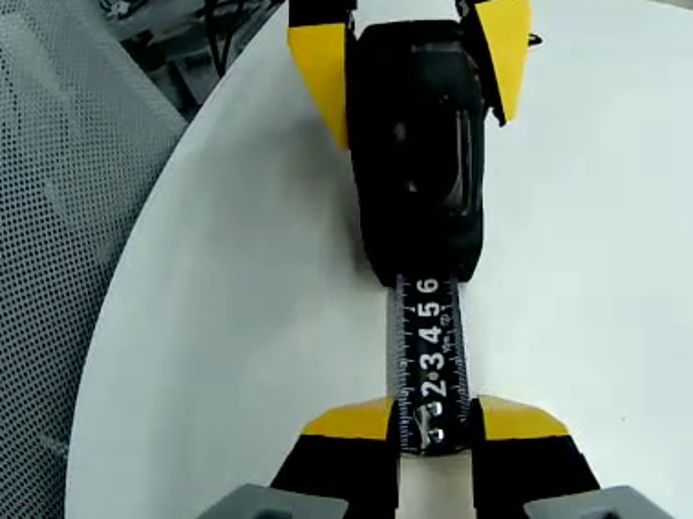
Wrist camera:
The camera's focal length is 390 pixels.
I'm trying to tell which is farther from the camera, point <304, 265> or point <595, 88>.
1. point <304, 265> 2. point <595, 88>
2
Tell me how far into the scene point <474, 105> sits, measured from the camera.
1. 10.7 cm 2. 19.9 cm 3. 37.2 cm 4. 5.7 cm
1
Tell me which of point <320, 152> and point <161, 390> is more distant from the lens.
1. point <320, 152> 2. point <161, 390>
1
Estimate the distance between the camera and point <319, 103>.
1. 4.4 cm 2. 13.2 cm 3. 7.6 cm
2
what is distance of point <110, 64> to the camera
1. 20.7 cm 2. 10.0 cm
1
